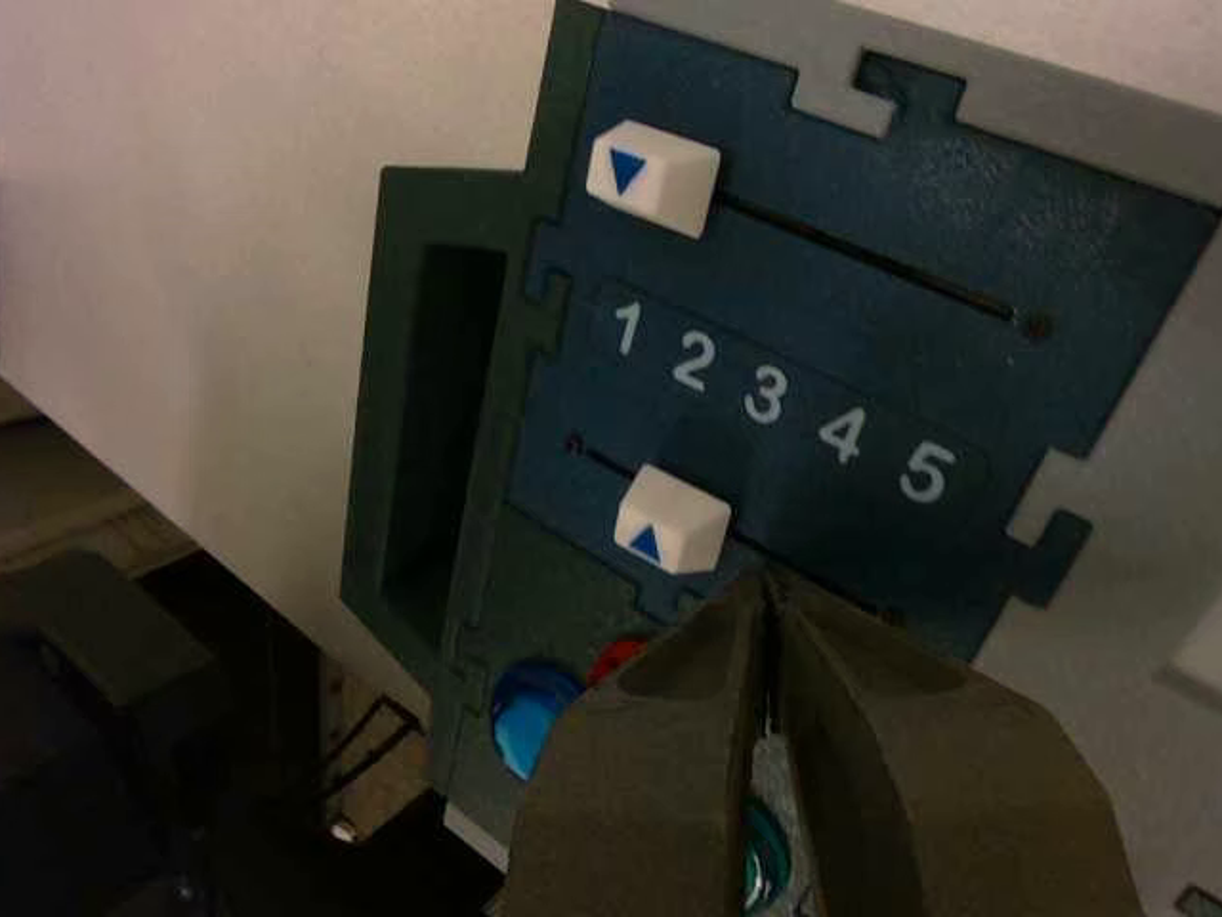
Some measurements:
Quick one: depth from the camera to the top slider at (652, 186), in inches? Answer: 4.8 in
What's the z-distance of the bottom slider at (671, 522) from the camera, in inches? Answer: 5.5 in
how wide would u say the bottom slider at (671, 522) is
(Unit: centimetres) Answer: 2.0 cm
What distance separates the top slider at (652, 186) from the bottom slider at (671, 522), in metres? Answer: 0.055 m
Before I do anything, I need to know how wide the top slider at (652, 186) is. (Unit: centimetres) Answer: 1.9 cm
